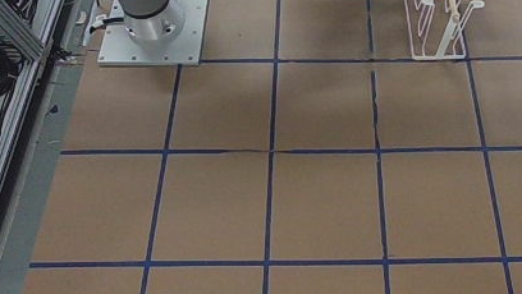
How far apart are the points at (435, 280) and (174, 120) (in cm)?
66.4
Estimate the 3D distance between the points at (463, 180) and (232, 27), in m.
0.681
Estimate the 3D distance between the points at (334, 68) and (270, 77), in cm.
15.9
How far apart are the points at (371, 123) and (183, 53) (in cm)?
49.8
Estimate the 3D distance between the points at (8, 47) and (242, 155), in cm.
147.2
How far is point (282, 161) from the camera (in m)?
1.051
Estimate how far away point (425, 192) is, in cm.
101.2
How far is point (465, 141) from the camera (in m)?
1.066
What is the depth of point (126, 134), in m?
1.086
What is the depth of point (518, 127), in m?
1.086
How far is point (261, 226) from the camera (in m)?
0.979
